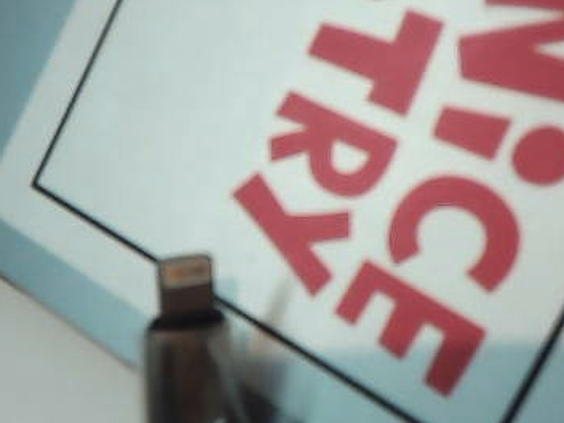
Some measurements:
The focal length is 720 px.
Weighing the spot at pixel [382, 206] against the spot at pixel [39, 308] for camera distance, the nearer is the spot at pixel [382, 206].
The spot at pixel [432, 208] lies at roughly 8.3 centimetres from the camera.
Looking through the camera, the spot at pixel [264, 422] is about 8.7 centimetres away.
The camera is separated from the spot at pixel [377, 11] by 9.1 centimetres.
